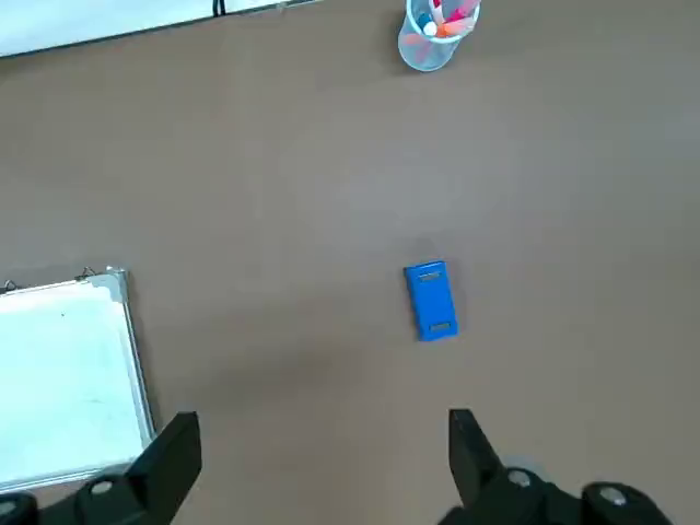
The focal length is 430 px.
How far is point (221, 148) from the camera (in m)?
0.613
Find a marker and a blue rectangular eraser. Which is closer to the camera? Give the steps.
Marker: at (429, 27), depth: about 51.9 cm
Blue rectangular eraser: at (427, 279), depth: about 59.5 cm
Depths: 51.9 < 59.5
Answer: marker
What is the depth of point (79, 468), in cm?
63.2
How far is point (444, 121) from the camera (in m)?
0.613
